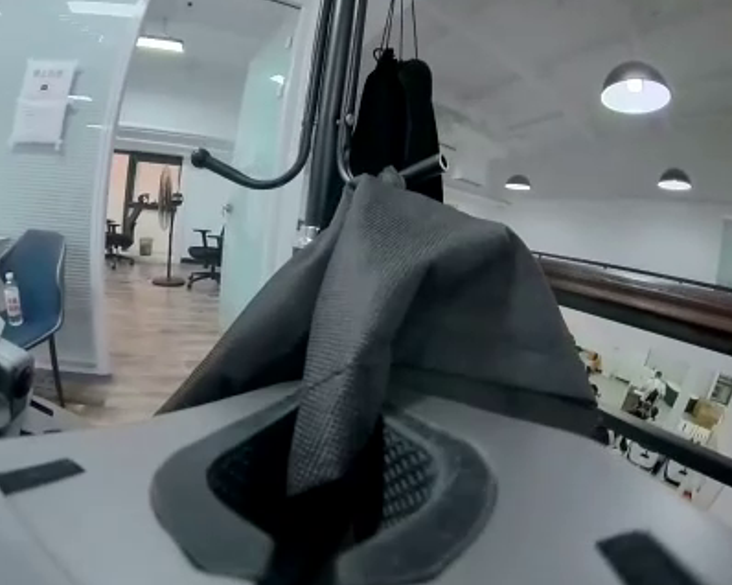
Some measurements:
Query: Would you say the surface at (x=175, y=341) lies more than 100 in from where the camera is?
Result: no
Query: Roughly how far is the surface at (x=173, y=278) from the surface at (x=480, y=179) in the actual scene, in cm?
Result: It's about 476.9 cm.
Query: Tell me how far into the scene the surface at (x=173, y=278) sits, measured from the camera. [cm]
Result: It's roughly 294.7 cm from the lens.
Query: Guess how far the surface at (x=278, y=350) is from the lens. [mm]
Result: It's 107 mm away.
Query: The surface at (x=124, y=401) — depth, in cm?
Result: About 107.3 cm.
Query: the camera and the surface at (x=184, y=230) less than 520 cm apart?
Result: yes
